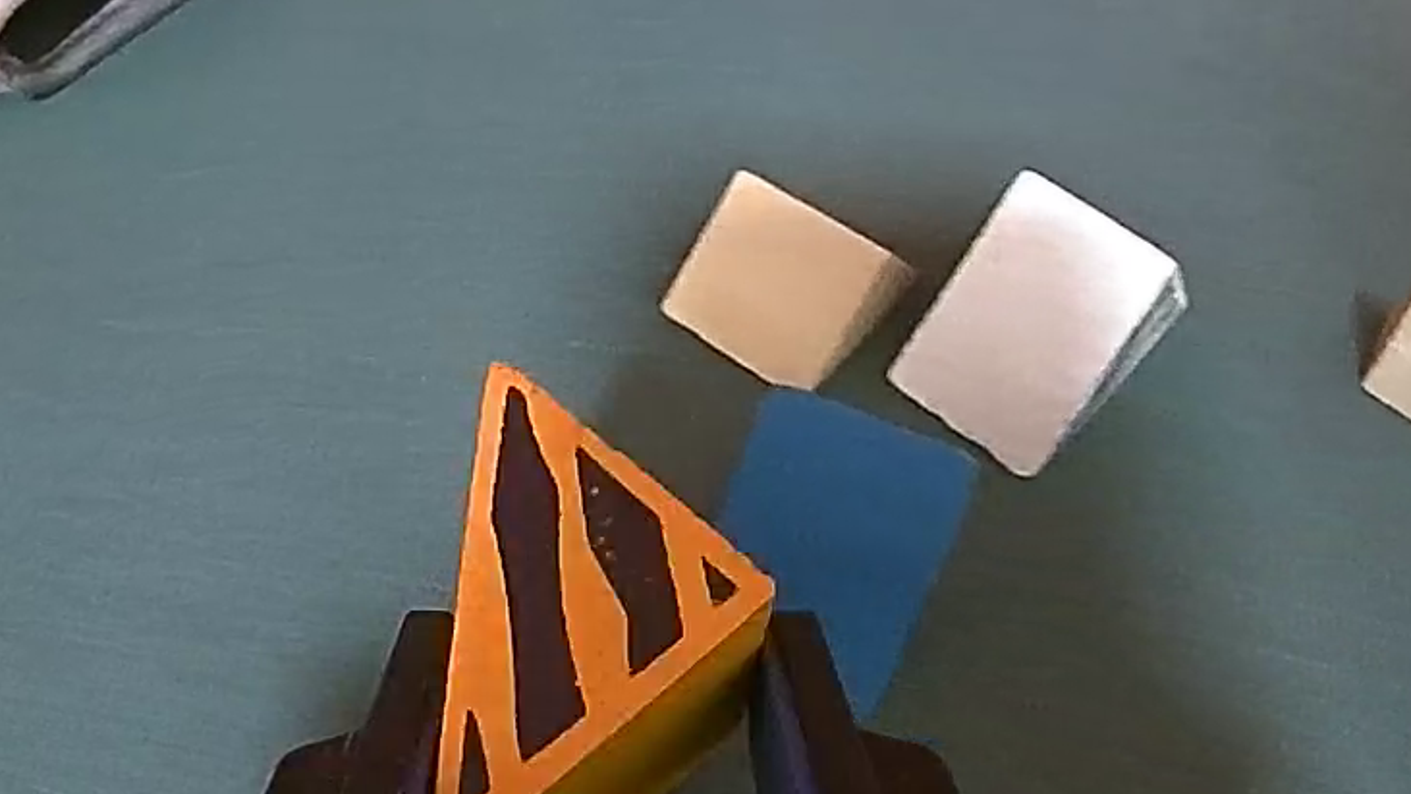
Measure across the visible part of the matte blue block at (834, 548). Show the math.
True span ≈ 3.0 cm
Edge pixels: (723, 501), (930, 590)
Span in the image = √((930 − 723)² + (590 − 501)²) = 225 px
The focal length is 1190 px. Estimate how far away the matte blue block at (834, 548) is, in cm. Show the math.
Depth = focal length × true span / span in the image = 1190 × 3.0 / 225 = 15.9 cm
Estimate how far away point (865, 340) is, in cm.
19.8
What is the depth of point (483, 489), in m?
0.114
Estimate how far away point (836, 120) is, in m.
0.242
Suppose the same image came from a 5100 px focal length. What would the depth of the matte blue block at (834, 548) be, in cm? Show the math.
Depth = focal length × true span / span in the image = 5100 × 3.0 / 225 = 68.0 cm
